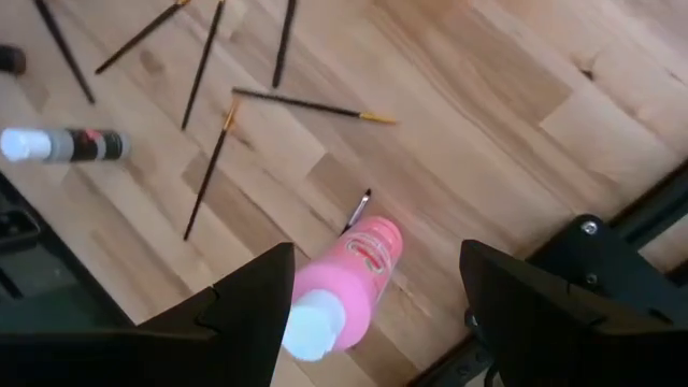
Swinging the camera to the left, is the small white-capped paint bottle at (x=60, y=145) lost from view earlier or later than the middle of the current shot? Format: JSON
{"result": "later"}
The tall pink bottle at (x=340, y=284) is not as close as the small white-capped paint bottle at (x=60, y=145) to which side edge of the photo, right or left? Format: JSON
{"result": "left"}
